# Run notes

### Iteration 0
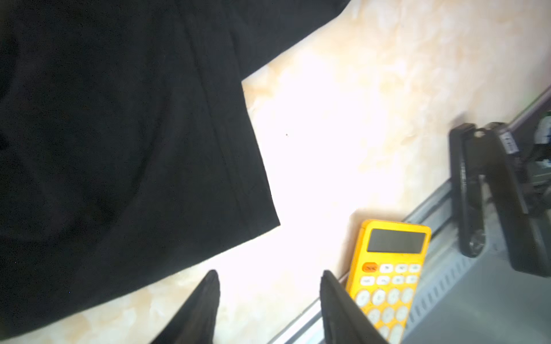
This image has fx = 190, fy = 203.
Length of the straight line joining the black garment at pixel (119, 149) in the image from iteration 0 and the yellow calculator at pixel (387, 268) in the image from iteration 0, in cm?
roughly 23.3 cm
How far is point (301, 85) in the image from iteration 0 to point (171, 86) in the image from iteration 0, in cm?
roughly 9.0 cm

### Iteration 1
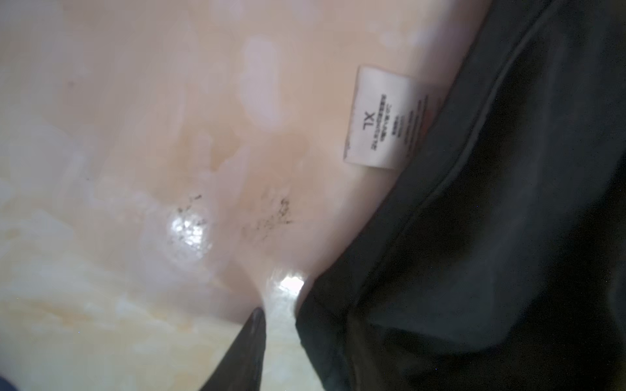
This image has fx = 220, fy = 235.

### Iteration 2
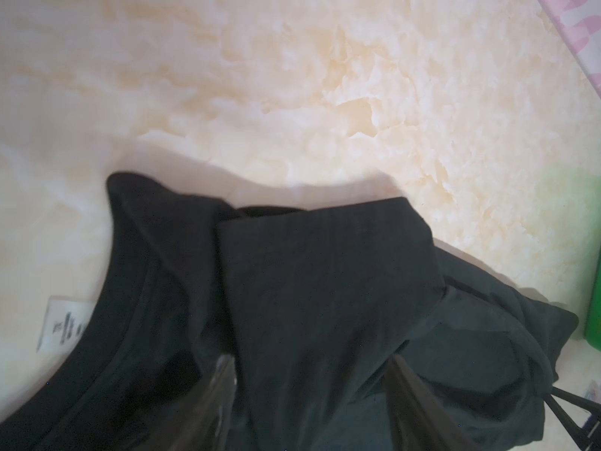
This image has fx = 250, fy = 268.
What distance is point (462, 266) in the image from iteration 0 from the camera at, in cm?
roughly 24.7 cm
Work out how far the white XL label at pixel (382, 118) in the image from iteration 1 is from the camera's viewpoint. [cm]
roughly 7.9 cm
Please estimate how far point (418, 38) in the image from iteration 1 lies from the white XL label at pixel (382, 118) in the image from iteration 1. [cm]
roughly 2.6 cm
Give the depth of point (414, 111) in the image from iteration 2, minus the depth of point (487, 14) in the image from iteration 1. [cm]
15.6 cm
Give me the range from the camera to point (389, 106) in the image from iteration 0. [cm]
roughly 17.7 cm
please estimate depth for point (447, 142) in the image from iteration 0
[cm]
roughly 20.9 cm
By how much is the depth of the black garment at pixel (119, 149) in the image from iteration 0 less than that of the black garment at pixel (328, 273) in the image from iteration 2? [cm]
7.7 cm
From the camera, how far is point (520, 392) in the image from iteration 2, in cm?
roughly 36.6 cm
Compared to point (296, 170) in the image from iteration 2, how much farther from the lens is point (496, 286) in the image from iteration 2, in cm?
roughly 11.8 cm
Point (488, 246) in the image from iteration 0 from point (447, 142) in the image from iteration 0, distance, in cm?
roughly 14.1 cm
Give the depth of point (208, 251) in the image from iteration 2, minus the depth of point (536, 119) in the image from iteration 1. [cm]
8.3 cm
